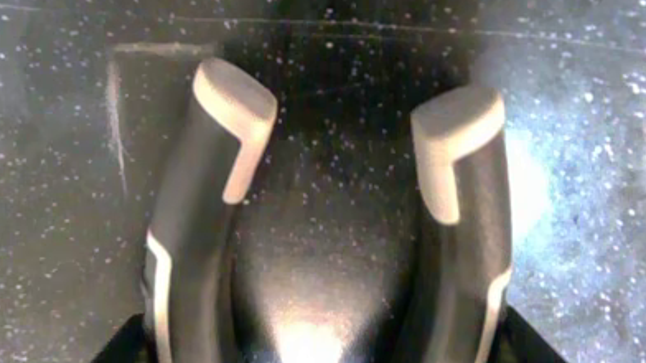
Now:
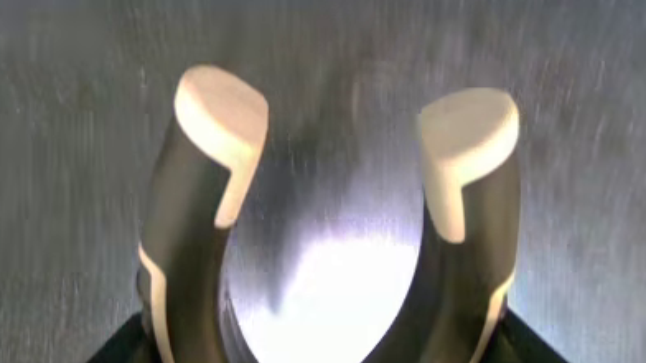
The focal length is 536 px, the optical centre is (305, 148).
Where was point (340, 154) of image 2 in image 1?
[112, 266]
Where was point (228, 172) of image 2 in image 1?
moved
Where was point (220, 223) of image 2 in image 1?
on the gripper
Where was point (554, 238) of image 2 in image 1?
out of view
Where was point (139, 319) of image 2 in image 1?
on the gripper
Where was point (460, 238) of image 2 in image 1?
on the gripper
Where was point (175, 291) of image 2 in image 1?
on the gripper
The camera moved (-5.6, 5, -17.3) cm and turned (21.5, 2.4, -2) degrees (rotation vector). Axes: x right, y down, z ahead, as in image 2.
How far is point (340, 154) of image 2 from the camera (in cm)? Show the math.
Match in image 1: (112, 266)
Lens distortion: small
Without the rotation = (112, 266) rotated by (-21.5, -2.4, 2) degrees = (41, 504)
Disparity in y = 504 - 154 = 350 px
Pixels from centre = 504 - 148 = 356 px
Depth = (focal length * move down - pixels from centre * move ahead) / disparity = (536 * 5 - 356 * (-17.3)) / 350 = (2680 - (-6158.8)) / 350 = 8838.8 / 350 = 25.3 cm
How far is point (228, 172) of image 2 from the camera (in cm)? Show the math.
Match in image 1: it moved, so can't triangulate
Depth by eye: about 7.2 cm
